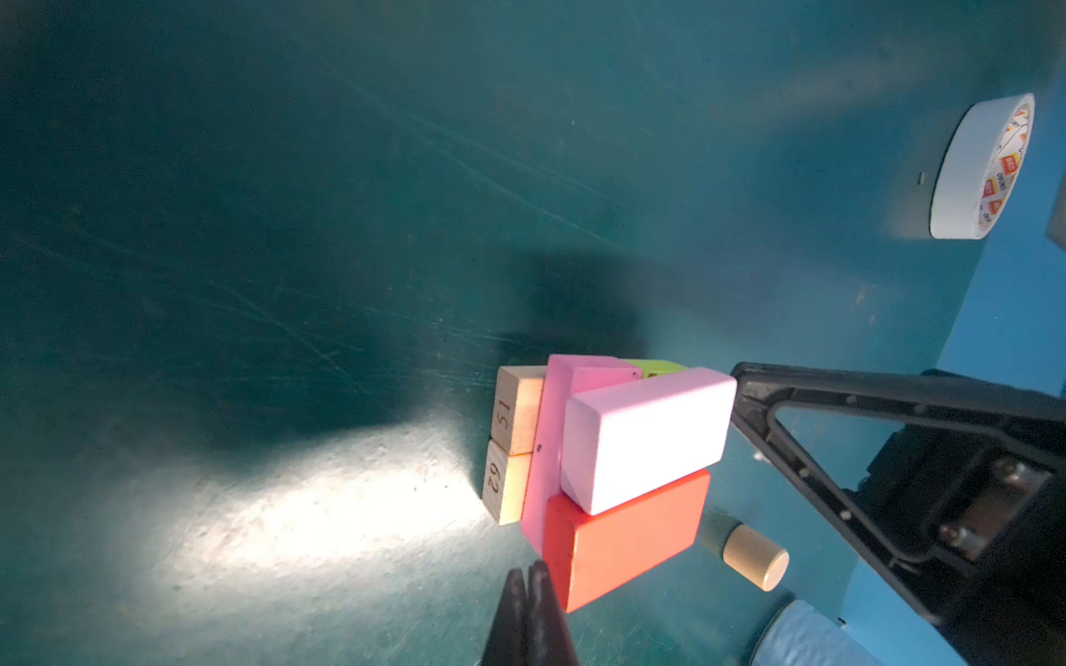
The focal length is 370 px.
The physical width of the pale pink block seen at (645,431) comes out to 3.1 cm.
As far as I can tell, the pale pink block seen at (645,431) is 10.5 cm from the camera.
Going straight from the pale pink block seen at (645,431) to the red block seen at (601,549) covers 3.4 cm.
